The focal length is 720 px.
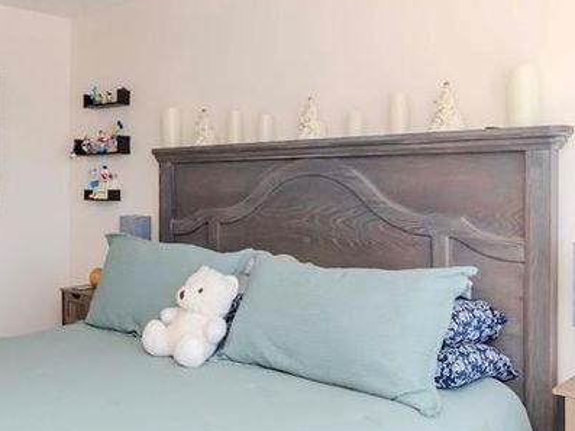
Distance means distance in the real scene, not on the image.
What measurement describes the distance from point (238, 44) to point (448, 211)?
139cm

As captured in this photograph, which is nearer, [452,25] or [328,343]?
[328,343]

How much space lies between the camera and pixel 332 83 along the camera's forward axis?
3.24 m

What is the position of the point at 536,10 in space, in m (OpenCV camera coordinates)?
(0.84, -0.72, 2.73)

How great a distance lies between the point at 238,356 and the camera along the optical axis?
8.38ft

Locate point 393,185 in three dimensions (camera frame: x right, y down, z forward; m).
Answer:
(0.38, -0.12, 2.92)

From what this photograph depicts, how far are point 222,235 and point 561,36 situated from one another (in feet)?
5.21

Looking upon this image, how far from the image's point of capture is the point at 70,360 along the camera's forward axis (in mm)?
2495

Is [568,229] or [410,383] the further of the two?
[568,229]

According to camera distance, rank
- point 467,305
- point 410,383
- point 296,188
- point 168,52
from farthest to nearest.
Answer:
point 168,52 > point 296,188 > point 467,305 > point 410,383

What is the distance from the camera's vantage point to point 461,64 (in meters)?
2.90

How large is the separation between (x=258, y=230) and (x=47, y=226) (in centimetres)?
167

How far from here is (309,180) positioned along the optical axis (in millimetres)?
3126

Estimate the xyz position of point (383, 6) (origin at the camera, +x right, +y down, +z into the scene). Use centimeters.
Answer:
(37, -87, 308)

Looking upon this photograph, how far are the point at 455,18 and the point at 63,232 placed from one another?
2.65 m

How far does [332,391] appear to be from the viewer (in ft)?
7.49

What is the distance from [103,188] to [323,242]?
1.63 metres

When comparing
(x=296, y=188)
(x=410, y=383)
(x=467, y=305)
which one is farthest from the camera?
(x=296, y=188)

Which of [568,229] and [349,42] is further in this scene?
[349,42]

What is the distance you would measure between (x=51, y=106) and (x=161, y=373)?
2.46 metres

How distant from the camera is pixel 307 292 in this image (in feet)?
8.26

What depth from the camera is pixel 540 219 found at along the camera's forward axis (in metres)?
2.61

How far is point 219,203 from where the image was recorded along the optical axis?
11.3 ft
